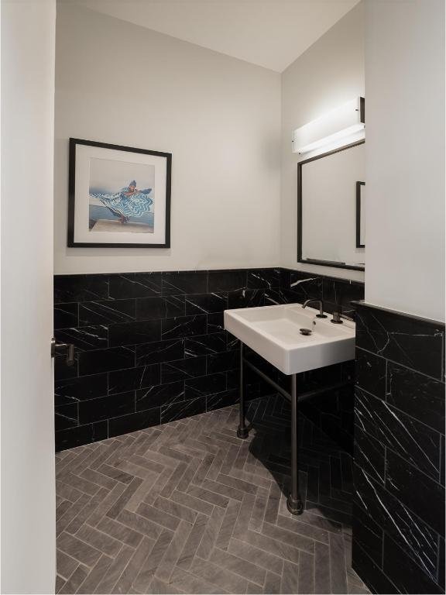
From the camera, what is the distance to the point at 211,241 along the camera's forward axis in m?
2.72

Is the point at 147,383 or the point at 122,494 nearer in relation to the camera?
the point at 122,494

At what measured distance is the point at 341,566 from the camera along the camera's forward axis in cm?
147

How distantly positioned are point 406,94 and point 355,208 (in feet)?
3.37

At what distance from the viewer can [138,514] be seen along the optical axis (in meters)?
1.76

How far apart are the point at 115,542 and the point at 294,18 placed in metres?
3.48

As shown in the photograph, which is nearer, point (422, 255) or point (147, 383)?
point (422, 255)

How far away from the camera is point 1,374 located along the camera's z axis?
0.57 m

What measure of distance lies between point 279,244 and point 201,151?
110 centimetres

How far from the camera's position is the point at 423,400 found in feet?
3.67

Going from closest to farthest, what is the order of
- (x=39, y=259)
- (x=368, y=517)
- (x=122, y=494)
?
(x=39, y=259)
(x=368, y=517)
(x=122, y=494)

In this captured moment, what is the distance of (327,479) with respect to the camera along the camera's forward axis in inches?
79.7

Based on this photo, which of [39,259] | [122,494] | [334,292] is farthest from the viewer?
[334,292]

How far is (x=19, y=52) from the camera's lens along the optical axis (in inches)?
27.2

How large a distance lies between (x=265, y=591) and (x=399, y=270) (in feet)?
4.86

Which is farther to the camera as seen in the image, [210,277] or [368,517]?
[210,277]

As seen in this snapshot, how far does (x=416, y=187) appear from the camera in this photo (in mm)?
1154

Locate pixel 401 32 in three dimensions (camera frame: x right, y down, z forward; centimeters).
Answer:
(69, -102, 120)

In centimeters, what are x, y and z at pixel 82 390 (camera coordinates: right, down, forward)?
(-105, 69, 232)

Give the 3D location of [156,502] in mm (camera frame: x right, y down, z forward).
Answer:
(-395, 1208, 1840)

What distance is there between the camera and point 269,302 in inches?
118

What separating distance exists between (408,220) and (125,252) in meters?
1.92

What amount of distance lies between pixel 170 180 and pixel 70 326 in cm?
136
